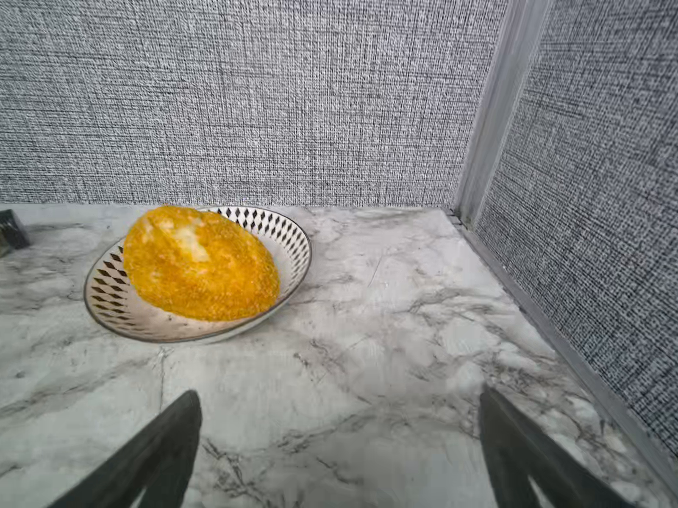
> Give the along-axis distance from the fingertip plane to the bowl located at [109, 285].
6.2 in
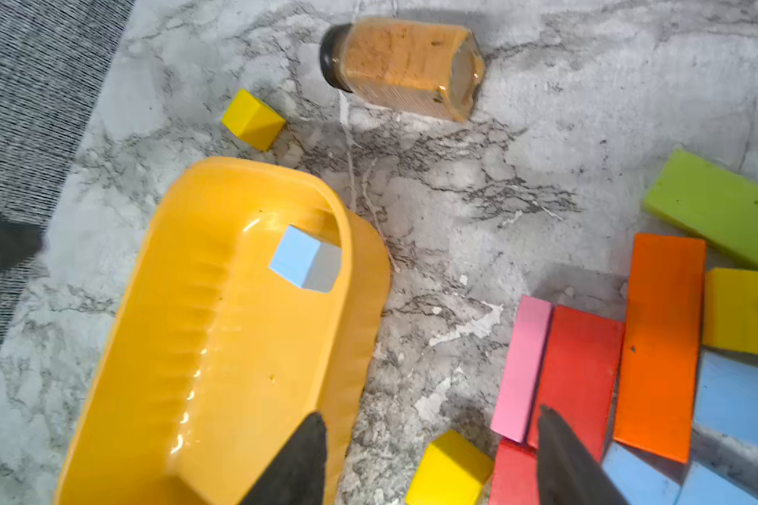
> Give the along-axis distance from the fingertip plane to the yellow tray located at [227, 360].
6.0 in
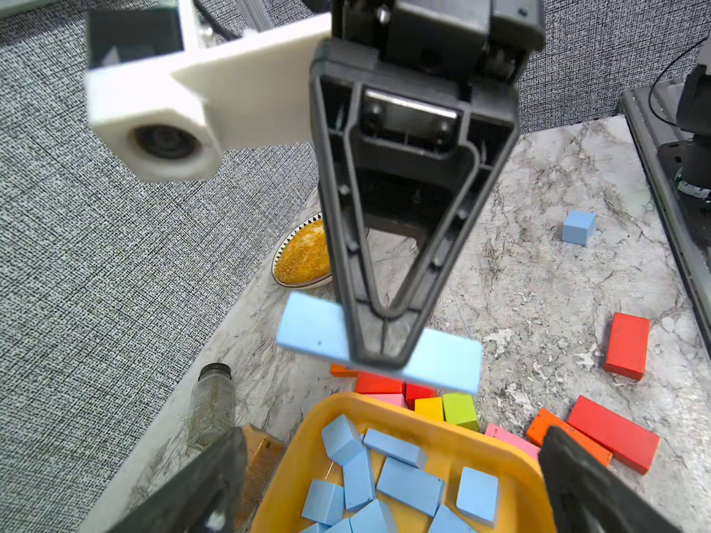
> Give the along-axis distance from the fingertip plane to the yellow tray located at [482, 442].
3.6 in
